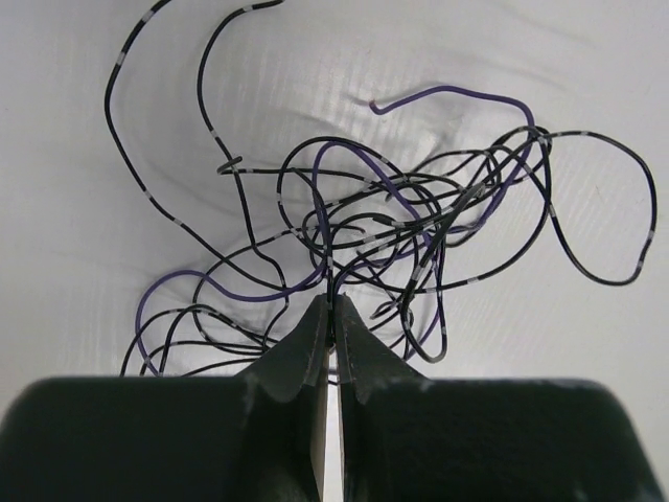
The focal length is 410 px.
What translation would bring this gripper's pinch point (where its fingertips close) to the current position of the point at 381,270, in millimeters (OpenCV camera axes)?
(24, -13, 15)

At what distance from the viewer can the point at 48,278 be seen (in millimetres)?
153

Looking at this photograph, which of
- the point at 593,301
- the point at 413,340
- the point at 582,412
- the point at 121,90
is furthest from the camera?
the point at 593,301

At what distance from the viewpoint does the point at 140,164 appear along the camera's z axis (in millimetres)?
141

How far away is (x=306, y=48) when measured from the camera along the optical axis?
0.436 feet

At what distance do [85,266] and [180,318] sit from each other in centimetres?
4.0

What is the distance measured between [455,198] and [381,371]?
0.10 m

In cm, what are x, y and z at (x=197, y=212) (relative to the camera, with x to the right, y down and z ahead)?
(-4.7, -1.8, 15.1)

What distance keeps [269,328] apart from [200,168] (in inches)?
2.82

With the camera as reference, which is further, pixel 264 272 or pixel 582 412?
pixel 264 272

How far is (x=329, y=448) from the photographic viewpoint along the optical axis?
0.689ft

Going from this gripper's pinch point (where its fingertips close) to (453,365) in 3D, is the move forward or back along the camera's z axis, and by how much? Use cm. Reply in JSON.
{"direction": "forward", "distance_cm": 4.9}

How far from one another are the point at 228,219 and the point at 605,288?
180 millimetres

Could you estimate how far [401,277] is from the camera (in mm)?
168

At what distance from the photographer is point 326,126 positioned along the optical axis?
0.14m

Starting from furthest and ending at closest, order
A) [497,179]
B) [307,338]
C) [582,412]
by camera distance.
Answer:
[497,179], [307,338], [582,412]

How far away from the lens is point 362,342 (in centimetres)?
9.8

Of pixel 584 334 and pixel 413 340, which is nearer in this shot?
pixel 413 340

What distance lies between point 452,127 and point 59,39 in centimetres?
13.1

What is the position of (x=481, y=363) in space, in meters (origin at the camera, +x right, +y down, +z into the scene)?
(0.078, 0.051, 0.201)

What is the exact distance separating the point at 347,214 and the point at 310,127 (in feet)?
0.11

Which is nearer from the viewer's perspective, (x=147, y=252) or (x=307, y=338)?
(x=307, y=338)

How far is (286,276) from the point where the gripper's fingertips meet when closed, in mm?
24

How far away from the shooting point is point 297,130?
143 millimetres

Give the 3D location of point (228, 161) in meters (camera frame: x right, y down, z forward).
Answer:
(-0.034, -0.035, 0.145)

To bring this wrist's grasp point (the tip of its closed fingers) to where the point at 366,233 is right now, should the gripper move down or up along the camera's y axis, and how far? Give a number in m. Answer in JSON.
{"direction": "up", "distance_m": 0.028}

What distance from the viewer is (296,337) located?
0.10 m
